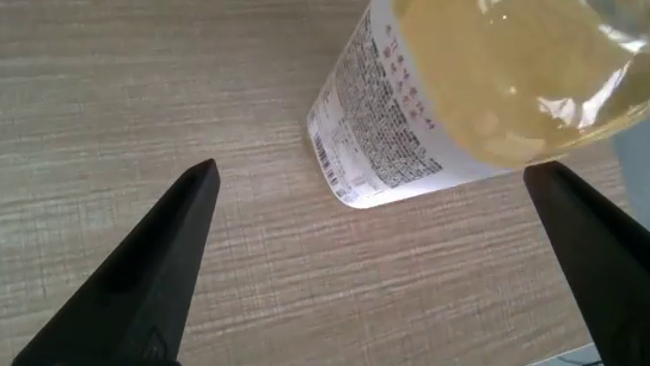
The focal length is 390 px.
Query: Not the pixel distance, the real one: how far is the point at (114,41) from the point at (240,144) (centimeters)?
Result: Best guess: 8.1 cm.
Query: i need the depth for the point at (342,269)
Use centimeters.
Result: Looks like 20.1 cm.
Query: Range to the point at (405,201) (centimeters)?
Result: That's 21.3 cm.
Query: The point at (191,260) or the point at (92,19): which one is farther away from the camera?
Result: The more distant is the point at (92,19).
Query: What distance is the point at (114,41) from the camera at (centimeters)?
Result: Roughly 20.0 cm from the viewpoint.
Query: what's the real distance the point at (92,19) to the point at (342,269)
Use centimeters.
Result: Close to 17.8 cm.
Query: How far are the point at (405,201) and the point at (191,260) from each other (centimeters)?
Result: Best guess: 14.0 cm.
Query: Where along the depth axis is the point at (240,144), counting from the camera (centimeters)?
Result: It's about 20.3 cm away.
